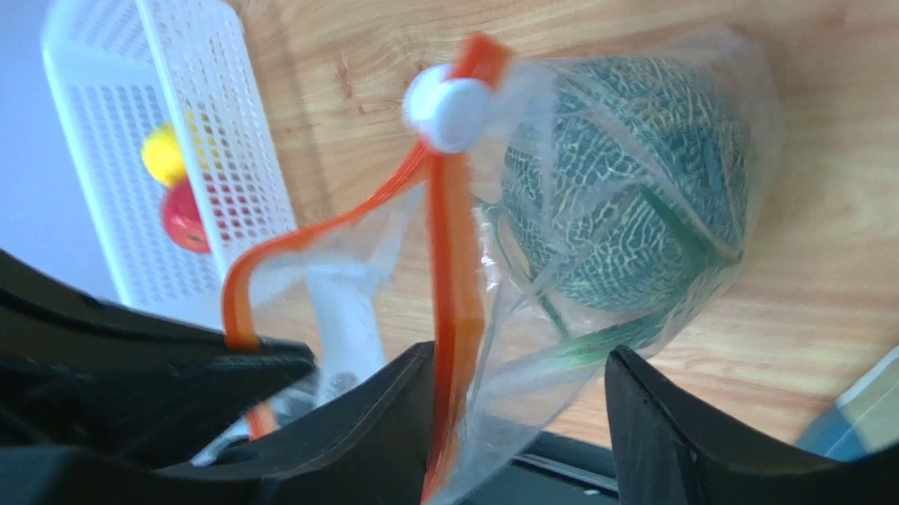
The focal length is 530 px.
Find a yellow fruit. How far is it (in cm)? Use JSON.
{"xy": [162, 159], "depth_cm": 54.4}
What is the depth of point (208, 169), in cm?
45.8
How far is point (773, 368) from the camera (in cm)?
30.6
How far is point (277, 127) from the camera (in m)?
0.530
